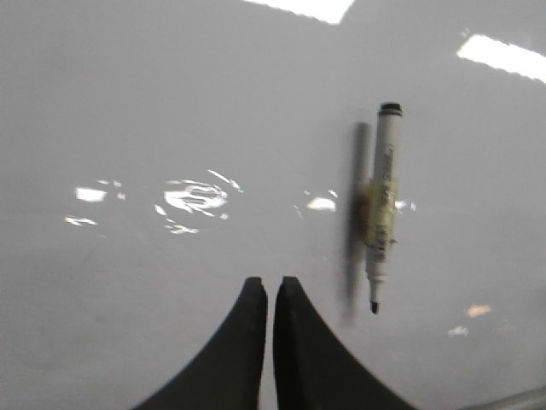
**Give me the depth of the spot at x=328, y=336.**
Approx. 8.4 cm

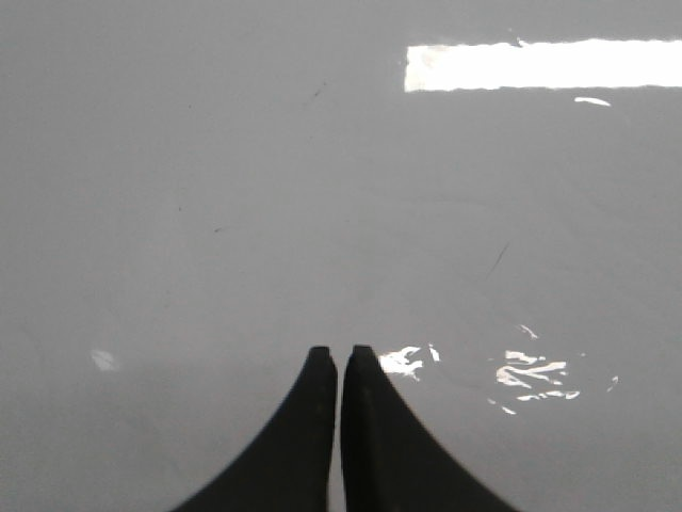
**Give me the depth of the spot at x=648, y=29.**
Approx. 22.6 cm

